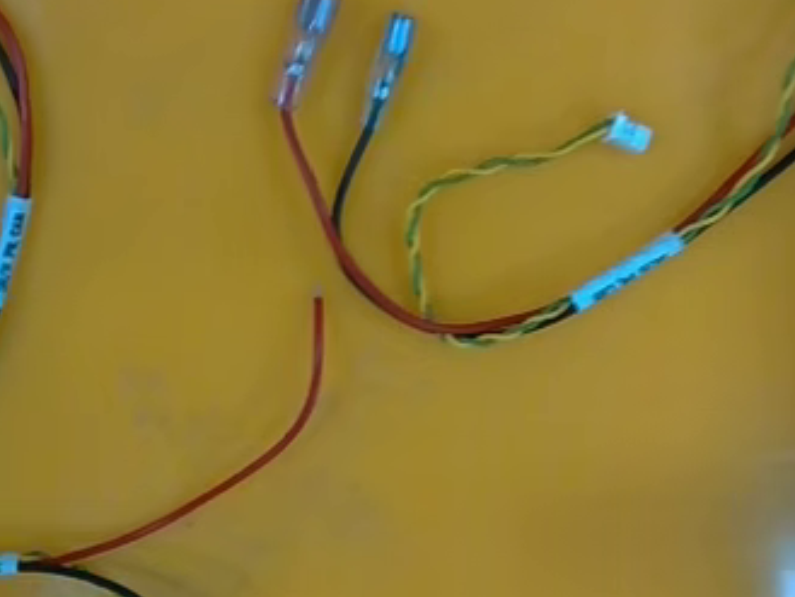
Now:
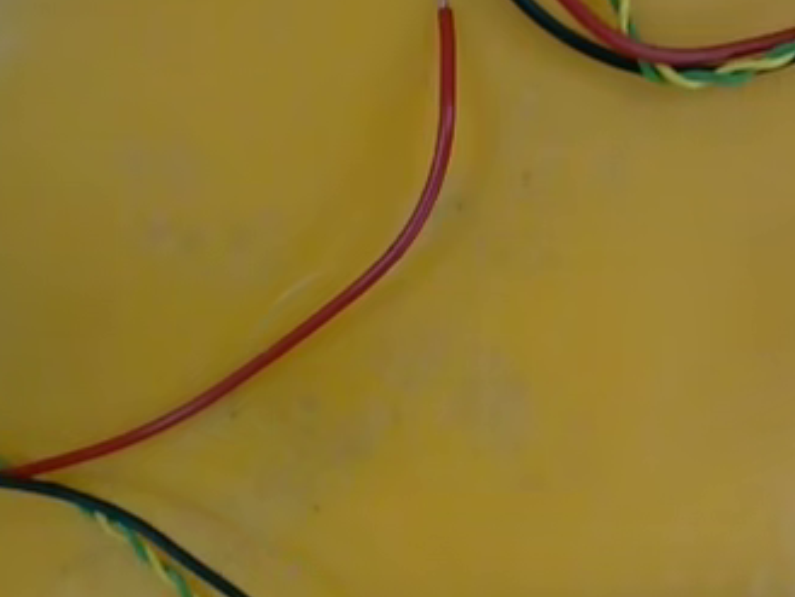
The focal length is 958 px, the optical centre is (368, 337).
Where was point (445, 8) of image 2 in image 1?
[318, 297]
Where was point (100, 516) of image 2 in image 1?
[105, 588]
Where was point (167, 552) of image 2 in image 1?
out of view
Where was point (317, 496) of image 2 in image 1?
[244, 575]
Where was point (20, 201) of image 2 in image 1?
[56, 400]
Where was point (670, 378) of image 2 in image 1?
[462, 507]
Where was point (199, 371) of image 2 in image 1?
[168, 500]
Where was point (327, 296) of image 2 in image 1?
[248, 457]
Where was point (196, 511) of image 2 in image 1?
[167, 583]
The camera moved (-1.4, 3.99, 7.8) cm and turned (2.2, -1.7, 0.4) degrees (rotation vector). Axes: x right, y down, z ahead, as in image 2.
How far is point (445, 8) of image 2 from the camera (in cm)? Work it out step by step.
Match in image 1: (318, 297)
Lens distortion: small
Corrected for the turn = (318, 297) rotated by (-2.2, 1.7, -0.4) degrees = (346, 334)
Shift in y = 334 − 8 = 326 px
Pixels from centre = 334 − 337 = -3 px
Depth = (focal length × move down − pixels from centre × move ahead) ÷ shift = (958 × 3.99 − (-3) × 7.8) ÷ 326 = (3822.42 − (-23.4)) ÷ 326 = 3845.82 ÷ 326 = 11.8 cm
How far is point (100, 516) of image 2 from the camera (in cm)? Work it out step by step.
Match in image 1: (105, 588)
Lens distortion: small
Corrected for the turn = (105, 588) rotated by (-2.2, 1.7, -0.4) degrees = (135, 627)
Shift in y = 627 − 516 = 111 px
Pixels from centre = 627 − 337 = 290 px
Depth = (focal length × move down − pixels from centre × move ahead) ÷ shift = (958 × 3.99 − 290 × 7.8) ÷ 111 = (3822.42 − 2262) ÷ 111 = 1560.42 ÷ 111 = 14.1 cm
